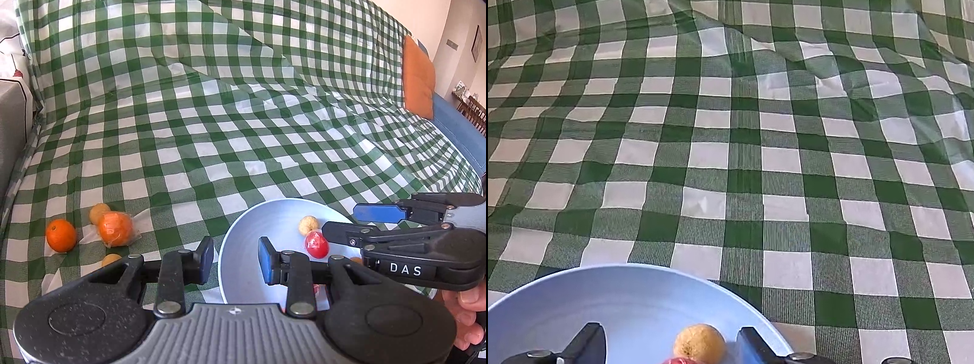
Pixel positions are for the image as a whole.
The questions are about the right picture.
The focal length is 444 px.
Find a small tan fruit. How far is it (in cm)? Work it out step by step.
Pixel: (700, 345)
Endpoints: (677, 335), (724, 354)
Apparent size = √((724 − 677)² + (354 − 335)²) = 51 px
Physical size ≈ 2.7 cm
Distance = focal length × physical size / apparent size = 444 × 2.7 / 51 = 23.5 cm
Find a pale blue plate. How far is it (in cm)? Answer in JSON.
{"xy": [617, 297], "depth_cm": 25.5}
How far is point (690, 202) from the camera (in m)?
0.33
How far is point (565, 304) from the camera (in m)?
0.25
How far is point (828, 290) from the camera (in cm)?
27.0
